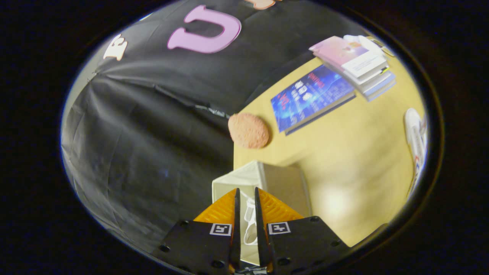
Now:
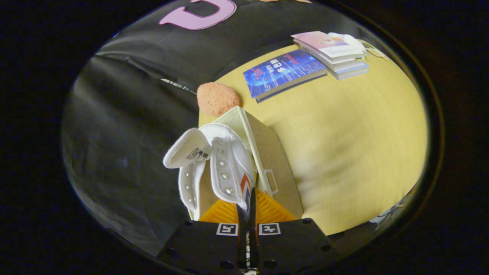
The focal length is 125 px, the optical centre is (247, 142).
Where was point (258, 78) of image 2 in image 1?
[285, 109]
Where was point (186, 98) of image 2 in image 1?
[222, 125]
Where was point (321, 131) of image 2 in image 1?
[346, 170]
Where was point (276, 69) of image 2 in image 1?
[301, 96]
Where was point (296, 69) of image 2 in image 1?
[322, 94]
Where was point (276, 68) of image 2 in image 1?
[301, 95]
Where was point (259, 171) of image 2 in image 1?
hidden
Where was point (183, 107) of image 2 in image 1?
[219, 133]
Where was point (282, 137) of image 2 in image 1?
[307, 174]
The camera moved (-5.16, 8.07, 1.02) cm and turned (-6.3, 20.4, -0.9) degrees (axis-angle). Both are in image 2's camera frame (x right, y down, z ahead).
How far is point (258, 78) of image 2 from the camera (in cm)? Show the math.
In image 1: (285, 109)
Lens distortion: too large to triangulate
Depth ≈ 37.5 cm
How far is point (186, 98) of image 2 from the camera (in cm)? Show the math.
In image 1: (222, 125)
Lens distortion: too large to triangulate
Depth ≈ 64.1 cm
